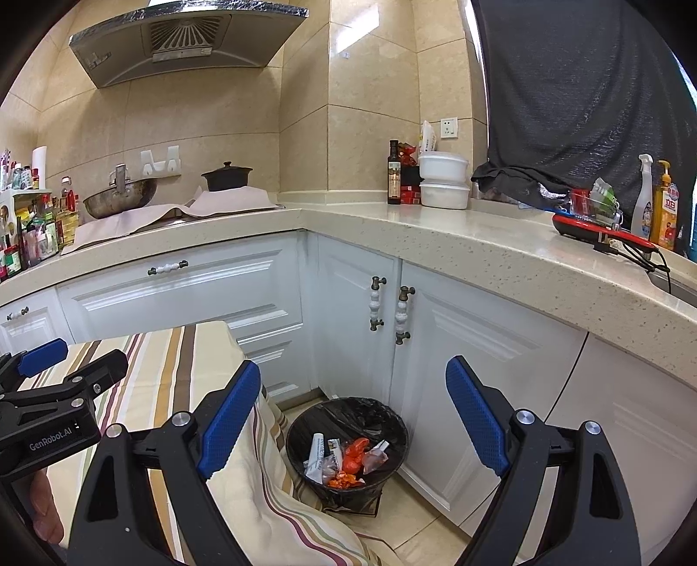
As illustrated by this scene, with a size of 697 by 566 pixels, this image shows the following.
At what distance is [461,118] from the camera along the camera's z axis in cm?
79.6

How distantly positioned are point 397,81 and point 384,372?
1.084 meters

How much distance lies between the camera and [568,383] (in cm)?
24.8

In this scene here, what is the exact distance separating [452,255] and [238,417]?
330 mm

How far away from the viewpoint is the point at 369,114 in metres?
0.829

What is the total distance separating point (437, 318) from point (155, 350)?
1.832ft

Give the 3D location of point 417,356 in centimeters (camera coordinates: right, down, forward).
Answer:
(12.6, 12.4, 50.0)

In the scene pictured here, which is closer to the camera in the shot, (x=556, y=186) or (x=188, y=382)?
(x=188, y=382)

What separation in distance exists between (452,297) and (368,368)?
347 millimetres

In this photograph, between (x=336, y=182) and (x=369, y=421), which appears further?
(x=336, y=182)

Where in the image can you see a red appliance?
(601,231)

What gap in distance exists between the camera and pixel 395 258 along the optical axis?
0.487 metres

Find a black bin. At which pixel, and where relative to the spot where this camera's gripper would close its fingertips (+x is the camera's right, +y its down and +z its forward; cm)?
(392, 425), offset (9.7, 28.5, 45.7)

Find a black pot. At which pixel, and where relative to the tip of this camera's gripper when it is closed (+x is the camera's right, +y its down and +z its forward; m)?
[227, 176], offset (-0.442, -0.444, 0.676)

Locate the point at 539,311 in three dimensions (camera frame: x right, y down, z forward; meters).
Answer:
(0.233, 0.023, 0.272)

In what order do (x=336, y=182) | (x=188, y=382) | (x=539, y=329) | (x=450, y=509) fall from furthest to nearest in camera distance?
(x=336, y=182), (x=450, y=509), (x=188, y=382), (x=539, y=329)

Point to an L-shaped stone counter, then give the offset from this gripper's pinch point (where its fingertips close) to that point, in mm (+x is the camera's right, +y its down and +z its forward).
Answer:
[479, 253], offset (161, -86, 180)

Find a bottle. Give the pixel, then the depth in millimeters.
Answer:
(394, 174), 855 millimeters

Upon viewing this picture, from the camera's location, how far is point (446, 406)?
1.487 feet

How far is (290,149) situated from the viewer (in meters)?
1.043

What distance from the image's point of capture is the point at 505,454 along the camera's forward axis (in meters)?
0.061

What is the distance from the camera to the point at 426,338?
0.469 metres

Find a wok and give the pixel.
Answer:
(120, 203)
